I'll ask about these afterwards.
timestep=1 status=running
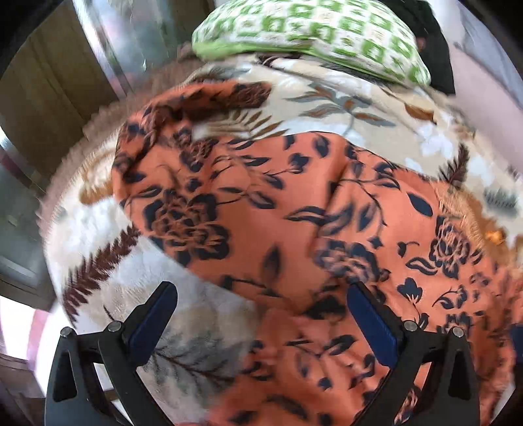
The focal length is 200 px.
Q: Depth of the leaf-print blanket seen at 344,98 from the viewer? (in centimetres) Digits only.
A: 25.0
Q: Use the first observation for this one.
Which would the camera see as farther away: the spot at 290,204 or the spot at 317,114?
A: spot at 317,114
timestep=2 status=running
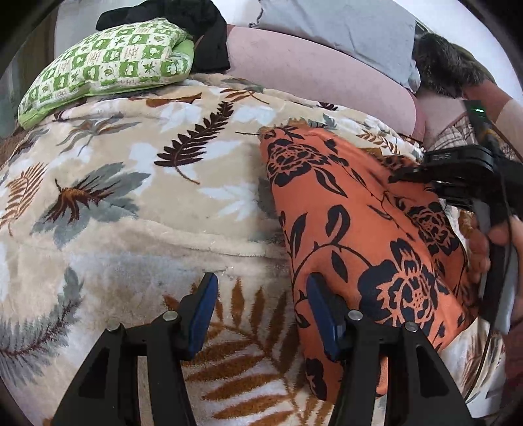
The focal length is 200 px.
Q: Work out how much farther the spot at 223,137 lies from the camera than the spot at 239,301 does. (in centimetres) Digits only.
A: 12.8
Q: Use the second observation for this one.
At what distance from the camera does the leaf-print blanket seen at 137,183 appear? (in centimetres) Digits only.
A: 18.8
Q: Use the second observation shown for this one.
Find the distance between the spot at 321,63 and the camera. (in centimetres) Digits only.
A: 38.6
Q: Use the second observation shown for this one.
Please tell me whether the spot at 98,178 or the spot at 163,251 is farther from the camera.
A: spot at 98,178
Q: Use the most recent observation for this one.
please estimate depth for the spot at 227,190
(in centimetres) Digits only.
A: 21.0
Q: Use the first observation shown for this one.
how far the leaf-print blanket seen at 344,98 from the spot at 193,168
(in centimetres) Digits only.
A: 25.4
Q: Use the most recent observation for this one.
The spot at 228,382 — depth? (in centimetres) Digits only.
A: 10.3
